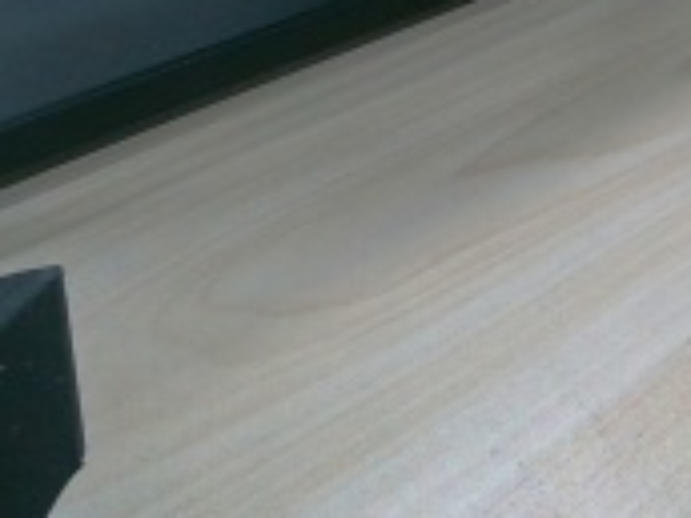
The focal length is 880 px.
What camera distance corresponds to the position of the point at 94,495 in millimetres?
156

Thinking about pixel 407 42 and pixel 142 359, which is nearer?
pixel 142 359

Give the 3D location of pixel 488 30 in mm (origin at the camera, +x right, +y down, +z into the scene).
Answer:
(47, -75, 280)

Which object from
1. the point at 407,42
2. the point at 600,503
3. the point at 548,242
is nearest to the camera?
the point at 600,503

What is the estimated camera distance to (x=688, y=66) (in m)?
0.262

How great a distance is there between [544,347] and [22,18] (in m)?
0.200

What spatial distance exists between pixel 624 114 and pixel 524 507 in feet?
0.438

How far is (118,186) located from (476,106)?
100mm

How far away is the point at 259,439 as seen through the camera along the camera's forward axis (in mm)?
164

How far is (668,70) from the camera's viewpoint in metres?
0.260

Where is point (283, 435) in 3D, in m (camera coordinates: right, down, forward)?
(-0.011, 0.033, 0.165)

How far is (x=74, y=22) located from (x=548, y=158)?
0.510 feet

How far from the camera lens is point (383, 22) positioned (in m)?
0.274

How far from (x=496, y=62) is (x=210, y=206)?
0.105 m

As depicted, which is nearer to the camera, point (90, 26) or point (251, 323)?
point (251, 323)

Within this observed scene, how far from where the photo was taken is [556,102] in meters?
0.248

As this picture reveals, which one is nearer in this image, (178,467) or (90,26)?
(178,467)

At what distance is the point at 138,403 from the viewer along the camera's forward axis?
171 millimetres

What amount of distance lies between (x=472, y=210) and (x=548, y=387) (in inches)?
2.18

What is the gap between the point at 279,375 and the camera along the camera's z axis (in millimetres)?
176

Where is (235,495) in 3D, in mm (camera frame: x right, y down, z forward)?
(-19, 41, 155)

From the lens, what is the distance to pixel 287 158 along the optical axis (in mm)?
229

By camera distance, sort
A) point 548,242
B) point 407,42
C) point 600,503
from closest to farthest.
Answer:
point 600,503
point 548,242
point 407,42
